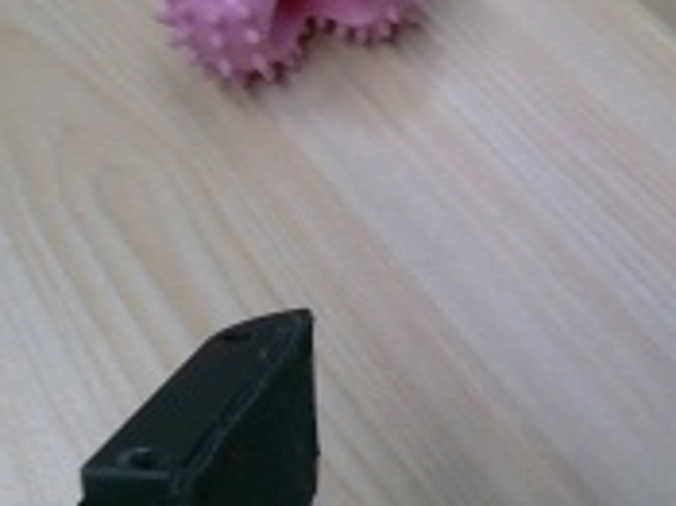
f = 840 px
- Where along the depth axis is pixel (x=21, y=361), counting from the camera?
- around 0.172 metres
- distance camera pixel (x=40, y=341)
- around 0.173 metres
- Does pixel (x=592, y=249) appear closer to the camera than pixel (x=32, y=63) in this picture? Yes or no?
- yes
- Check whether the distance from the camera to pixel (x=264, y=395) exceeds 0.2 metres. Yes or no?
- no
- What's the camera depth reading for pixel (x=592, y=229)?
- around 0.163 metres
